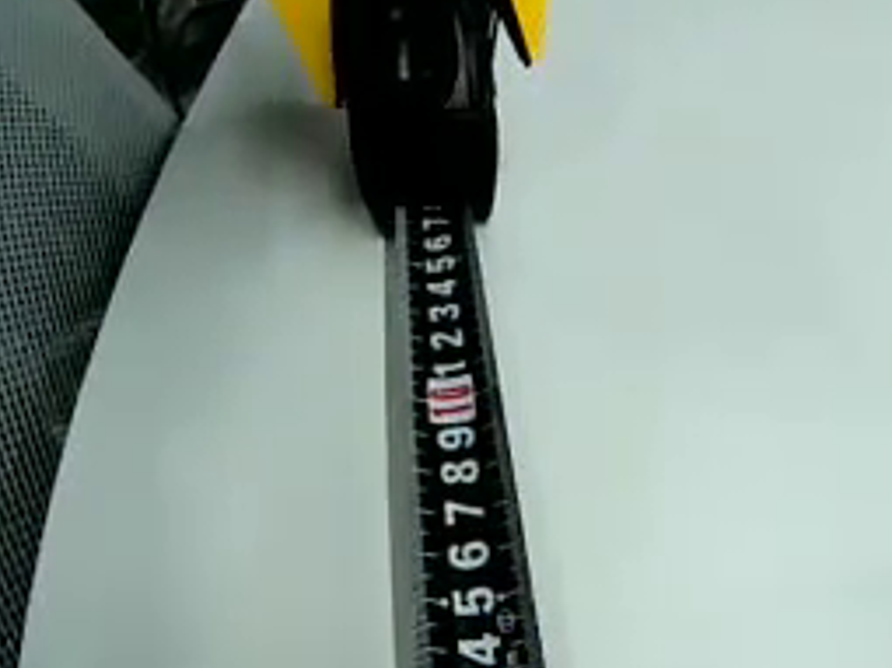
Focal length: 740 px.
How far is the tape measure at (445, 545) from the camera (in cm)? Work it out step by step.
Actual size ≈ 2.3 cm
Edge pixels: (405, 552), (519, 534)
Size in pixels = sqrt((519 - 405)^2 + (552 - 534)^2) = 115 px
Distance from the camera = focal length * actual size / size in pixels = 740 * 2.3 / 115 = 14.8 cm
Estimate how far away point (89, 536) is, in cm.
15.9
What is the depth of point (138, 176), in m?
0.273
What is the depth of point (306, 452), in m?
0.172
